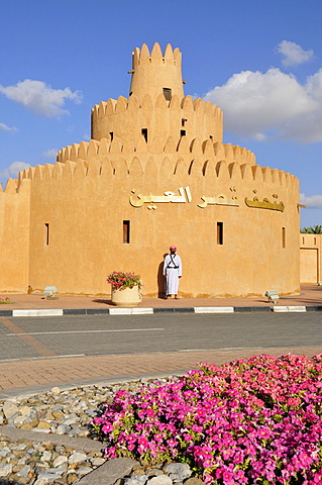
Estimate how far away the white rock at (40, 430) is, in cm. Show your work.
Edge pixels: (32, 429), (50, 431)
True size ≈ 16.3 cm
Size in the image = √((50 − 32)² + (431 − 429)²) = 18 px
Focal length ≈ 510 px
Depth = focal length × true size / size in the image = 510 × 16.3 / 18 = 461.8 cm
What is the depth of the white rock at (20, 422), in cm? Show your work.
Edge pixels: (14, 420), (28, 420)
True size ≈ 13.7 cm
Size in the image = 28 − 14 = 14 px
Depth = focal length × true size / size in the image = 510 × 13.7 / 14 = 499.1 cm
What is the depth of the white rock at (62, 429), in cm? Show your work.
Edge pixels: (55, 429), (70, 429)
True size ≈ 13.9 cm
Size in the image = 70 − 55 = 15 px
Depth = focal length × true size / size in the image = 510 × 13.9 / 15 = 472.6 cm
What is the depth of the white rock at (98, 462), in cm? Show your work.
Edge pixels: (91, 461), (105, 461)
True size ≈ 11.0 cm
Size in the image = 105 − 91 = 14 px
Depth = focal length × true size / size in the image = 510 × 11.0 / 14 = 400.7 cm
